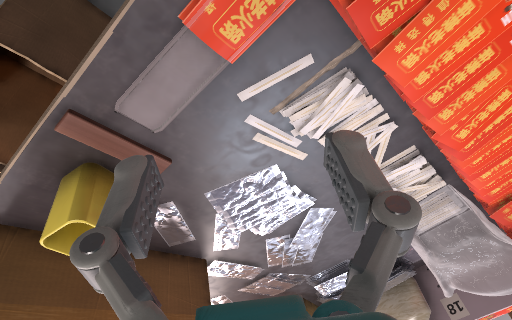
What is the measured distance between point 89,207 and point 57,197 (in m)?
0.055

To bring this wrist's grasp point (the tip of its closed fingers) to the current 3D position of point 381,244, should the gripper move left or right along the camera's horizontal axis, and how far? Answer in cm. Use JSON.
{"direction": "right", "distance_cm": 3.6}

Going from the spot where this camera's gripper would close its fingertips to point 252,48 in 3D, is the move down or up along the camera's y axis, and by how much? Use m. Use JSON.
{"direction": "up", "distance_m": 0.111}

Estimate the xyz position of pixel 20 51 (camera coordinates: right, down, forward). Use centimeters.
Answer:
(-44.8, -20.6, 61.7)

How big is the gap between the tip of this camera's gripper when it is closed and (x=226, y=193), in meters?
0.351

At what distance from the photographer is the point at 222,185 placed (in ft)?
1.500

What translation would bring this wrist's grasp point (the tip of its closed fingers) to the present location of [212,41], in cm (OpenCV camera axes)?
(-3.5, -10.9, 17.6)

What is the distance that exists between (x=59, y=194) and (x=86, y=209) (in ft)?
0.186

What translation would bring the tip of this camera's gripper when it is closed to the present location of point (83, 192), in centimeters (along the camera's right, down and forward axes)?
(-17.6, 3.3, 22.1)

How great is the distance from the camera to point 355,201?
9.5 cm

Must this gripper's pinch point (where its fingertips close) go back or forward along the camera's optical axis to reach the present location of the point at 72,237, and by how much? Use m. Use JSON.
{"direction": "forward", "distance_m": 0.246}

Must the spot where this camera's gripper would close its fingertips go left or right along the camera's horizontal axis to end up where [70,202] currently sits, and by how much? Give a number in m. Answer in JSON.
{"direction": "left", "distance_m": 0.185}

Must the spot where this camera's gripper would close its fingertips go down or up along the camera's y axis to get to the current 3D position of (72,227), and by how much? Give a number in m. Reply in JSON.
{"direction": "down", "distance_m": 0.076}

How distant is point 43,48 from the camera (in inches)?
26.44

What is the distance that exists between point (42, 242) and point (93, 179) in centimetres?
7.8

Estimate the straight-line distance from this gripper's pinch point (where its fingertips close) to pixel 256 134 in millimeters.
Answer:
282

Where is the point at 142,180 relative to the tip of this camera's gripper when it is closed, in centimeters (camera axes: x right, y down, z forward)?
(-3.2, 0.5, -1.3)

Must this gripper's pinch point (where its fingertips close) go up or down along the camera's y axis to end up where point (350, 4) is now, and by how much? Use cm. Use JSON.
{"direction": "up", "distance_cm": 13.5}

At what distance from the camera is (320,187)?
507 mm

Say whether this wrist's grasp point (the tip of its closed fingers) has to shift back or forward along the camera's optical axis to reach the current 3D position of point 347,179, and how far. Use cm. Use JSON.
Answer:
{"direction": "back", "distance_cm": 2.0}
